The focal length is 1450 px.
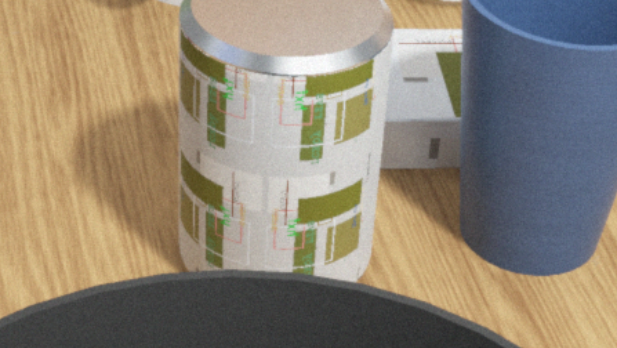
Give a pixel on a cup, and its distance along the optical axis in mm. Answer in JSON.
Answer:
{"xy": [555, 95], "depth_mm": 503}

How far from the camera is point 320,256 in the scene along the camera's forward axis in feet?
1.719

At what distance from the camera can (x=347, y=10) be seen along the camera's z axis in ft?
1.644

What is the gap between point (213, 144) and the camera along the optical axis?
1.642ft

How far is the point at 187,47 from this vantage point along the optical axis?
49.2cm

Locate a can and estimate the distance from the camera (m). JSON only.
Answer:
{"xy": [280, 119], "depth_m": 0.484}

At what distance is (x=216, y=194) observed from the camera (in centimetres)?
51.2

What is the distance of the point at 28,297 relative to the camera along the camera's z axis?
53.8 centimetres
